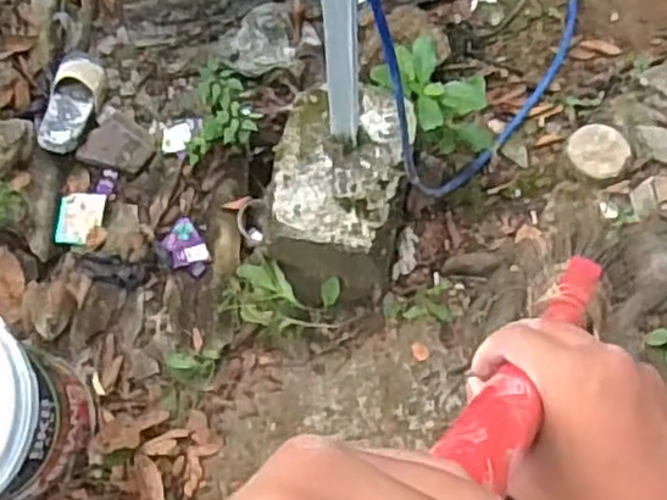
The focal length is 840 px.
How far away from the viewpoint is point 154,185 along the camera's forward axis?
65.63 inches

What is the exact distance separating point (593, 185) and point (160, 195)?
819 millimetres

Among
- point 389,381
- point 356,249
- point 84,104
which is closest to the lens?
point 356,249

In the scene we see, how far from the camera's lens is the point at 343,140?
1.37m

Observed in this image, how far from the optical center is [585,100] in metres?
1.63

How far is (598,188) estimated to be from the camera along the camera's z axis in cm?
147.4

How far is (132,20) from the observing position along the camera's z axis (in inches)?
71.38

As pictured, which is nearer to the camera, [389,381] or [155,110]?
[389,381]

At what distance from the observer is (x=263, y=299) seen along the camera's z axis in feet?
4.93

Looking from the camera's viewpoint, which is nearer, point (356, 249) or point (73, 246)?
point (356, 249)

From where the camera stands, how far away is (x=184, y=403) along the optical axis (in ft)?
5.04

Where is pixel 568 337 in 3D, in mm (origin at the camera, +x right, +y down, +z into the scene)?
(125, 46, 446)

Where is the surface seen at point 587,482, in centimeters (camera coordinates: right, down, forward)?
(12.0, 11.0, 40.0)

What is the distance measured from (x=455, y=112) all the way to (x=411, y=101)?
0.304 feet

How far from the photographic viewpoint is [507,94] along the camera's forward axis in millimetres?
1670

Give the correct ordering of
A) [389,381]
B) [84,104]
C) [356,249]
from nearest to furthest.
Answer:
[356,249] < [389,381] < [84,104]

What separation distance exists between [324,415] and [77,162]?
2.305ft

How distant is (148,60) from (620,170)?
0.97 meters

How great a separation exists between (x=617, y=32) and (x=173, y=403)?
1.17 meters

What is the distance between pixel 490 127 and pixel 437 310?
0.39 metres

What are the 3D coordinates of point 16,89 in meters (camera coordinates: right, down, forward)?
(-0.643, -0.325, 1.691)

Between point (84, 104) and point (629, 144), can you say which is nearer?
point (629, 144)

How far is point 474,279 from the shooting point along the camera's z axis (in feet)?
5.08
